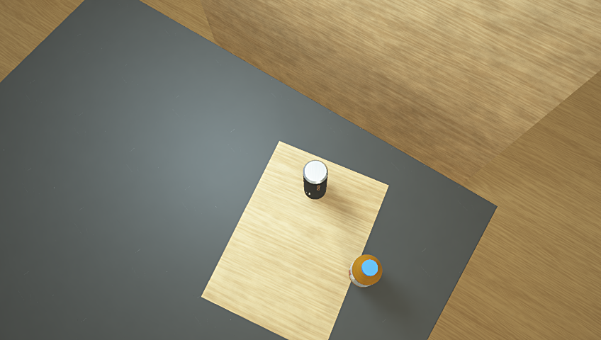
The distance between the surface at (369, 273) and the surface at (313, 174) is 8.8 inches.
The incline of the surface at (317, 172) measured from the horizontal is 0°.
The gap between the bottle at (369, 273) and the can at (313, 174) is 6.5 inches.
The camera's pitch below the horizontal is 71°.
